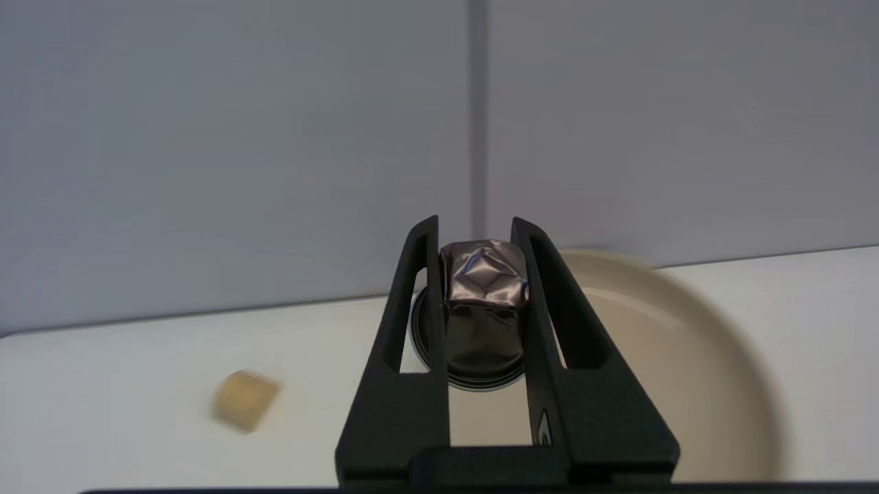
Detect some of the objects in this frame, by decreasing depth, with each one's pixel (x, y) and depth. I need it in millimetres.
beige round plate: [691, 362], 309 mm
yellow cube: [244, 398], 301 mm

